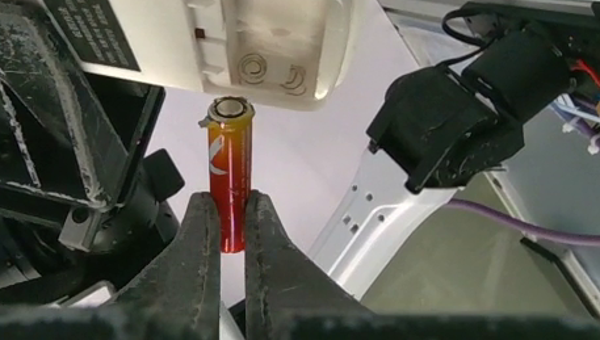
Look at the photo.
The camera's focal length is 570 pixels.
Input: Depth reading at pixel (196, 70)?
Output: 13.5 centimetres
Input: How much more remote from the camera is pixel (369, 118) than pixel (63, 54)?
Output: 65.8 centimetres
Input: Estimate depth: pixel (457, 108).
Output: 41.4 centimetres
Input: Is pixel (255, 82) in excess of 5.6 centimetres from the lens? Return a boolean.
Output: true
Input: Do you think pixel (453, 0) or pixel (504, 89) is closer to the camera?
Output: pixel (504, 89)
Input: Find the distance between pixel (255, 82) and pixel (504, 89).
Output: 32.8 centimetres
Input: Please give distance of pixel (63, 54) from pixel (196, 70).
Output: 3.3 centimetres
